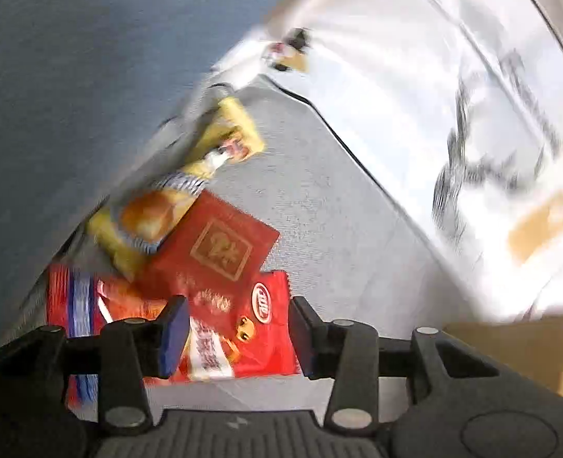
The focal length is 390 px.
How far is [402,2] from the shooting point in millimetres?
321

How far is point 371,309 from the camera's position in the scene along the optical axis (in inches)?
11.08

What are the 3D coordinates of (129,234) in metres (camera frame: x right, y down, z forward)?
(-0.074, 0.003, 0.180)

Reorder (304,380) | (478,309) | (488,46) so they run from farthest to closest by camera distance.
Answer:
(478,309)
(488,46)
(304,380)

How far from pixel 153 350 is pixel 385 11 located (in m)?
0.37

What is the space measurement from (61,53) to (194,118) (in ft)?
0.53

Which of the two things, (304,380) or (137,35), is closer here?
(137,35)

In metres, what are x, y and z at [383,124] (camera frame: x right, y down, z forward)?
(0.099, -0.098, 0.350)

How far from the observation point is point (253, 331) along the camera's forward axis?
0.21m

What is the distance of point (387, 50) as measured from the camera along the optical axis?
13.67 inches

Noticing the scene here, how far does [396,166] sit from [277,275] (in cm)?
17.7

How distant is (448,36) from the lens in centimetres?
33.5

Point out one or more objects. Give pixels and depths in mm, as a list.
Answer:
- red snack bag [246, 348]: 204 mm
- gold character [218, 247]: 203 mm
- yellow bread packet [168, 203]: 186 mm
- blue cushion [18, 47]: 47 mm

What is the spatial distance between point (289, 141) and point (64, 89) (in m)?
0.22

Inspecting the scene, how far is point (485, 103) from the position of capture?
37.3cm

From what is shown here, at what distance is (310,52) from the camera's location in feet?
1.07

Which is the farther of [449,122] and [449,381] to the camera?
[449,122]

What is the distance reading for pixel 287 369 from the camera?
0.726 feet
